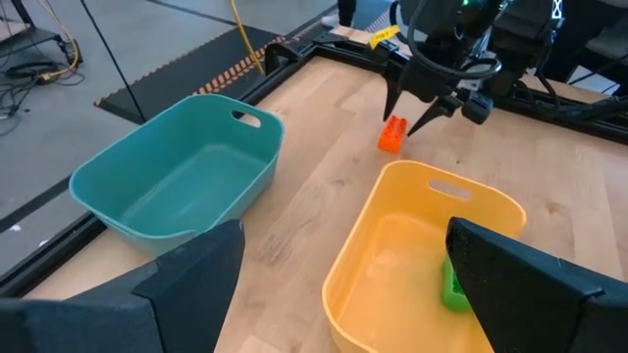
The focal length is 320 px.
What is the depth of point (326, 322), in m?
0.30
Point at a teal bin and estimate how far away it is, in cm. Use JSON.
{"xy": [175, 180], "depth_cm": 40.5}
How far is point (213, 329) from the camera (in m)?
0.08
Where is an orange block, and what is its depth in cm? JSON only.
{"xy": [393, 132], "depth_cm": 47.3}
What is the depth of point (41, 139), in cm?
165.6
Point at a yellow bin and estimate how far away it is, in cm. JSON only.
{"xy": [389, 315], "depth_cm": 30.4}
